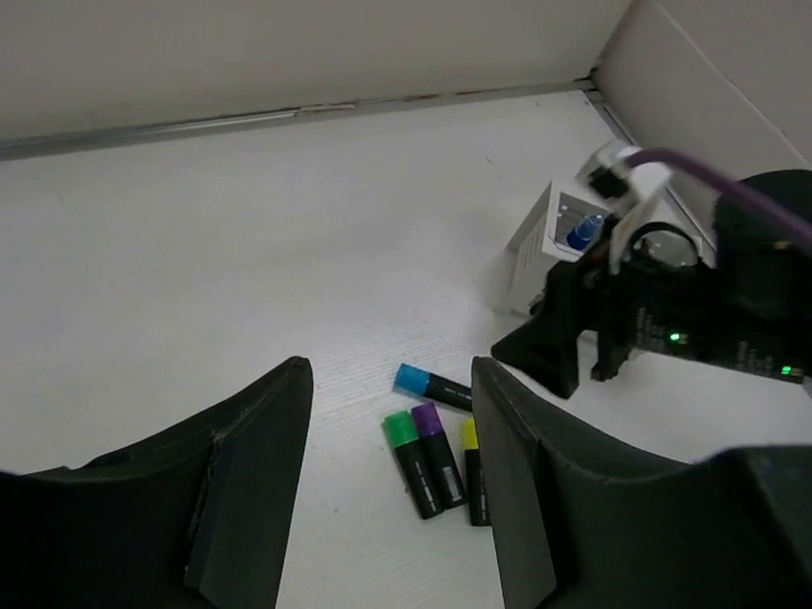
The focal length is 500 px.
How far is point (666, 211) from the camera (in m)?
0.774
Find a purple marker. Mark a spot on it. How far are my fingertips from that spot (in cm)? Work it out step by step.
Where the fingertips would meet: pixel (390, 365), depth ≈ 14.9 cm
Purple marker: pixel (444, 470), depth ≈ 48.7 cm
Forward = object depth - fingertip depth = 48.7 - 14.9 = 33.8 cm
Right of the fingertips ≈ 4.0 cm
Down from the fingertips ≈ 13.9 cm
Distance = sqrt(forward^2 + right^2 + down^2) = sqrt(33.8^2 + 4.0^2 + 13.9^2) = 36.8 cm
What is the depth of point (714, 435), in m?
0.599
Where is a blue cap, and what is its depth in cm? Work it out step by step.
Position in the image: (410, 379)
Edge pixels: (396, 374), (426, 384)
Size in the image = sqrt((426 - 396)^2 + (384 - 374)^2) = 32 px
Real size ≈ 3.3 cm
Depth = focal length * real size / size in the image = 500 * 3.3 / 32 = 51.6 cm
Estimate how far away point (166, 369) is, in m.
0.482
